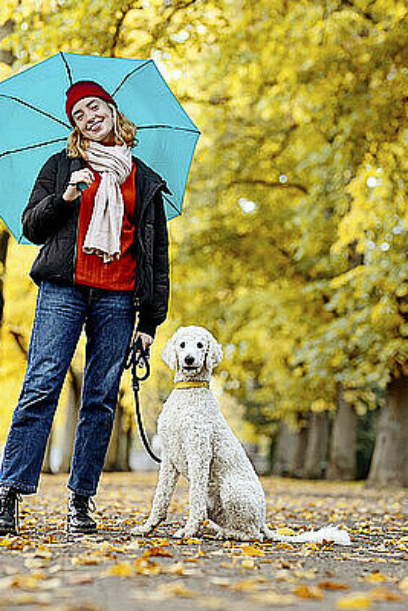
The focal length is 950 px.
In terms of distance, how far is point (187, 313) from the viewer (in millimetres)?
21001

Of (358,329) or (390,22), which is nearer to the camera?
(390,22)

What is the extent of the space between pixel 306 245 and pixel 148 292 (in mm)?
11529

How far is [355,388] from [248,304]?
453 cm

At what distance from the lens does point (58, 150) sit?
6046 mm

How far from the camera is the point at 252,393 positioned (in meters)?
29.3

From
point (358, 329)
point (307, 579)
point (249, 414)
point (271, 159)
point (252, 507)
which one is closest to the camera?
point (307, 579)

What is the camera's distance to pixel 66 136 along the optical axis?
606 cm

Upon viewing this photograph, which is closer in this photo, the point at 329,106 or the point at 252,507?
the point at 252,507

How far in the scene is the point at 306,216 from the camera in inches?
653

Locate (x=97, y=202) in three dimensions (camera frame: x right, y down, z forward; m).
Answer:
(-0.61, -0.59, 5.43)

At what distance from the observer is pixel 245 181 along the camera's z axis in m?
19.6

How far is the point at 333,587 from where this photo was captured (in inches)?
149

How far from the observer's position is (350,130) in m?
11.1

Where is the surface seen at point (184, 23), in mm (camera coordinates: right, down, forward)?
(-221, -3113, 10579)

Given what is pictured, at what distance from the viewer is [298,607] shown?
3286 mm

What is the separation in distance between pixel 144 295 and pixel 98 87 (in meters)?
1.30

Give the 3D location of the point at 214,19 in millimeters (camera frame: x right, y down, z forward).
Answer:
(125, -3412, 11426)

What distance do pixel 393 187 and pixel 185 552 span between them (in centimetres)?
800

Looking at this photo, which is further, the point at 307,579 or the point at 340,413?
the point at 340,413

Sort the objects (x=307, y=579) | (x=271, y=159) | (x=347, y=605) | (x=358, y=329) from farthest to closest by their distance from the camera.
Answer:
(x=271, y=159) > (x=358, y=329) > (x=307, y=579) > (x=347, y=605)

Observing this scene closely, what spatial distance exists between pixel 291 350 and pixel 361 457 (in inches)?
526

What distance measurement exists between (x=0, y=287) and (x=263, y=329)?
5968 mm
